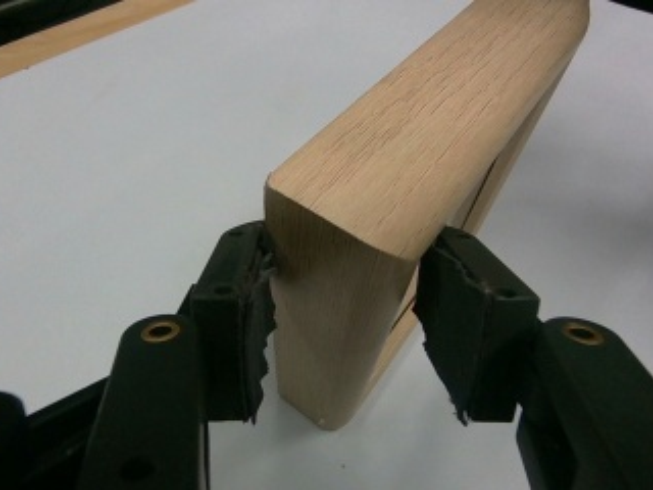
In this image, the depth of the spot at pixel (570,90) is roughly 32.0 cm.
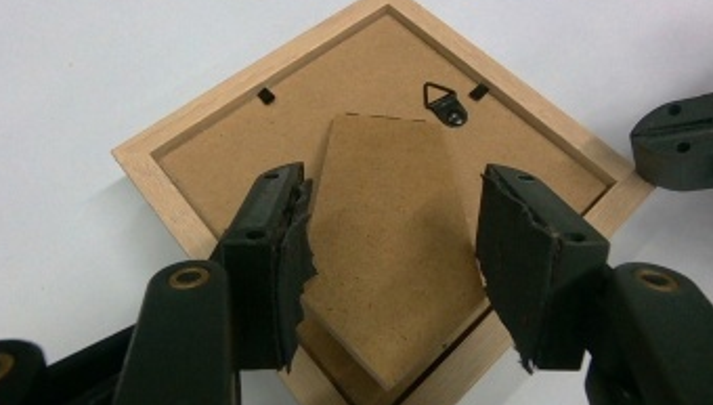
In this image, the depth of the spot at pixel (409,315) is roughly 10.7 cm.
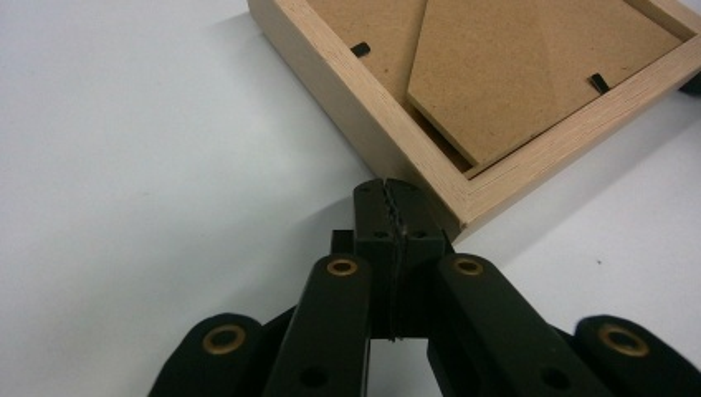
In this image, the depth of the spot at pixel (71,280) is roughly 10.6 cm.
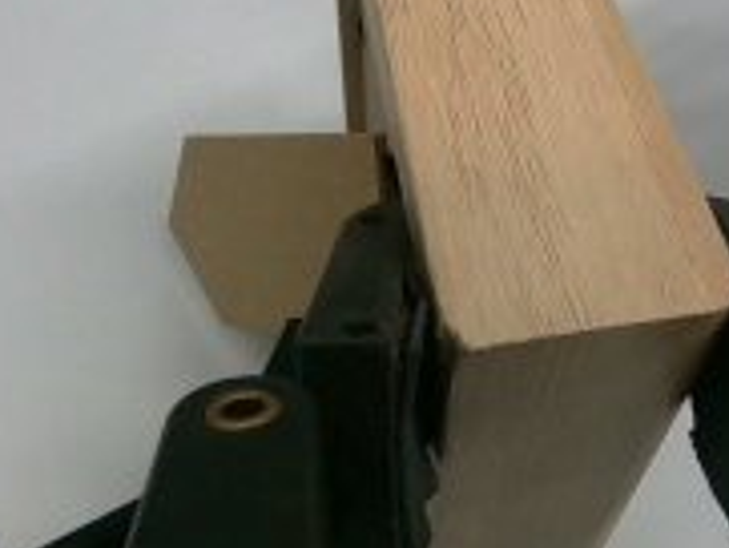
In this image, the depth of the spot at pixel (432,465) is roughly 8.1 cm.
